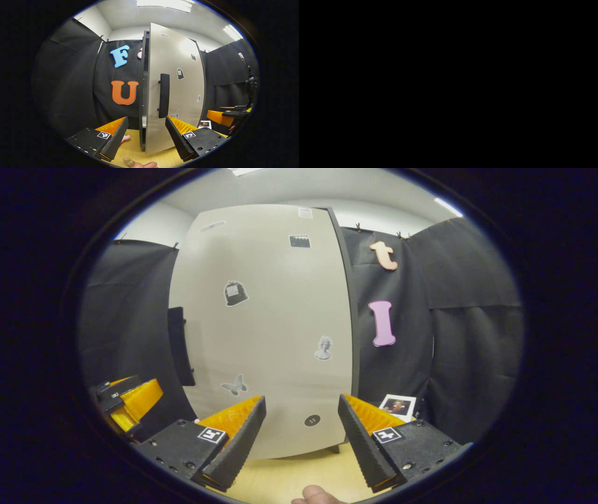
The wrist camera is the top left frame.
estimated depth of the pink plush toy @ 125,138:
45.3 centimeters.
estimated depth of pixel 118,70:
84.3 centimeters.
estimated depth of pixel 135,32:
104.3 centimeters.
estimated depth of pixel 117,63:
86.1 centimeters.
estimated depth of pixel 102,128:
8.2 centimeters.
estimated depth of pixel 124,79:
81.8 centimeters.
